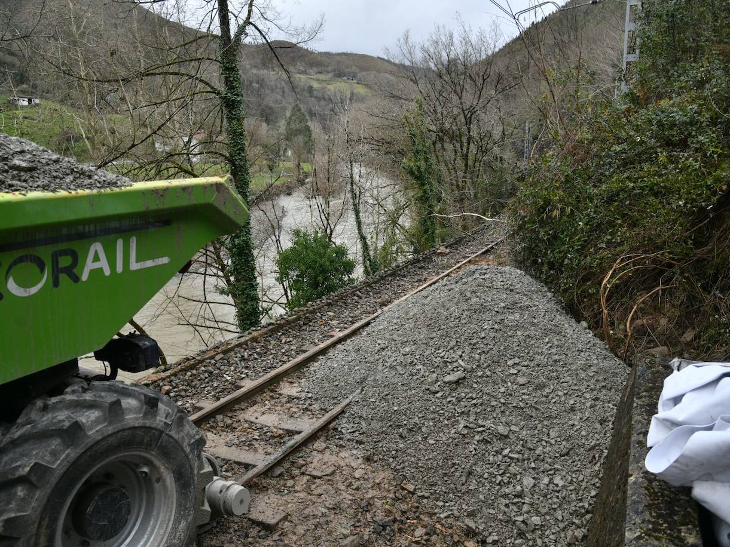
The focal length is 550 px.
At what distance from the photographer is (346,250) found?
1427 centimetres

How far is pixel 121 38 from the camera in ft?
48.5

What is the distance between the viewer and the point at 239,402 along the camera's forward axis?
6.18m

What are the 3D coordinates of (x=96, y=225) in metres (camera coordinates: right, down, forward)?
(-1.32, -0.24, 2.65)

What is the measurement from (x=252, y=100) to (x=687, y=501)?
15.1 meters

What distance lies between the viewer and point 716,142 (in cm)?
669

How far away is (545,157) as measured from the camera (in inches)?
359

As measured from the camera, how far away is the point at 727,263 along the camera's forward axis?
20.8ft

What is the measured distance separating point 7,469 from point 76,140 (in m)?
15.2

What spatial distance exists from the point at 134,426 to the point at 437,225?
61.7 ft

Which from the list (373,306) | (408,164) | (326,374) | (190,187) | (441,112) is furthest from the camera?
(441,112)

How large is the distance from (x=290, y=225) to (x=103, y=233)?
2553cm

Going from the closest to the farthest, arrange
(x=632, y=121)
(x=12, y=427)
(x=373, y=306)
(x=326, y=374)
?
(x=12, y=427) < (x=326, y=374) < (x=632, y=121) < (x=373, y=306)

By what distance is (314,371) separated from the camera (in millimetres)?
6956

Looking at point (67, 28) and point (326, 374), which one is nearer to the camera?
point (326, 374)

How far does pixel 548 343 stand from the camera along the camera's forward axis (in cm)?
590

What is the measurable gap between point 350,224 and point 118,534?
26.0 metres

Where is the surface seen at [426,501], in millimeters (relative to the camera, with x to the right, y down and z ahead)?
(505, 1881, 4522)

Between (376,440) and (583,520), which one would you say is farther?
(376,440)

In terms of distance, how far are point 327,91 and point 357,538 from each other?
2928cm

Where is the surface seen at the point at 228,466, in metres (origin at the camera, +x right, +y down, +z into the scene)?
(-1.23, 1.74, 4.92)

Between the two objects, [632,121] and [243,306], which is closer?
[632,121]

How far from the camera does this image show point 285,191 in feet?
90.5
